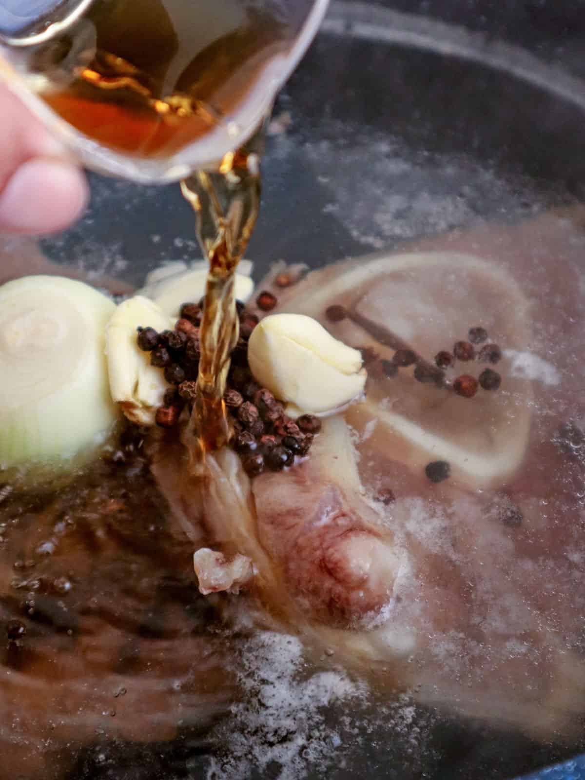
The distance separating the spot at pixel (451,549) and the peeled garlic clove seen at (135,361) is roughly 9 cm.
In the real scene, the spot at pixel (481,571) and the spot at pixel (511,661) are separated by 2 cm, point to point.
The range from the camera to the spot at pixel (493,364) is 31 cm.
